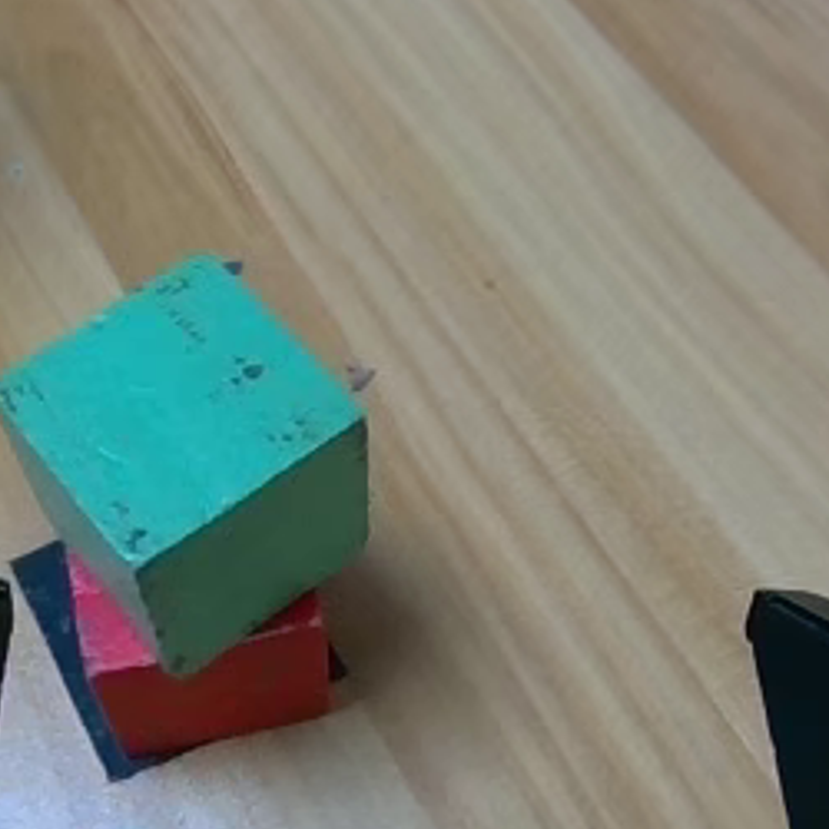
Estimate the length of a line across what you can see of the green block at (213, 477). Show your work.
Real span: about 5.4 cm
Edges: (98, 315), (296, 594)
Span in the image = sqrt((296 - 98)^2 + (594 - 315)^2) = 342 px
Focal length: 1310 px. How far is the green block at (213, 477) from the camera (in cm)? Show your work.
Depth = focal length * real span / span in the image = 1310 * 5.4 / 342 = 20.7 cm
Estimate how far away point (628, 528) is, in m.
0.263
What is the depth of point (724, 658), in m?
0.249
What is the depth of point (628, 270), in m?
0.294
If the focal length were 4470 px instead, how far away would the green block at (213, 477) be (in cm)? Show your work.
Depth = focal length * real span / span in the image = 4470 * 5.4 / 342 = 70.6 cm
